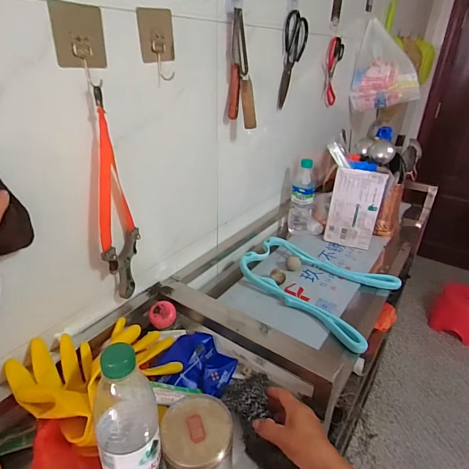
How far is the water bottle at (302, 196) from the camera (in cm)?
96.9
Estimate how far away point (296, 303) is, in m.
0.747
